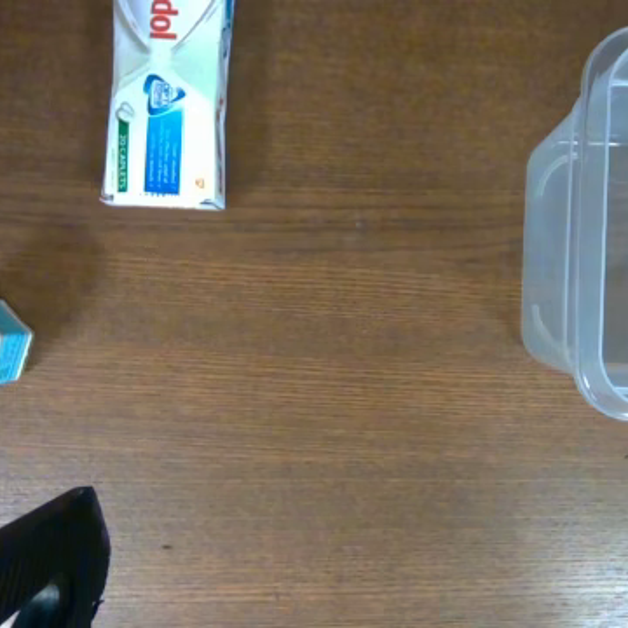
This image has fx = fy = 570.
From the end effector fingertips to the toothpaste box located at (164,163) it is 20 cm.
